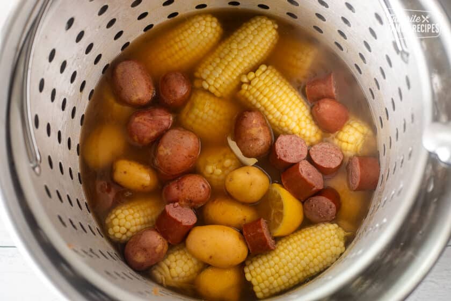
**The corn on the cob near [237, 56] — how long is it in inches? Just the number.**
3.7

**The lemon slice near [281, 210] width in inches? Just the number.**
1.8

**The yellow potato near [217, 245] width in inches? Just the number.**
1.4

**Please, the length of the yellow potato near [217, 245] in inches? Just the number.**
2.1

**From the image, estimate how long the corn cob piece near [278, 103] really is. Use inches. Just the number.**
3.6

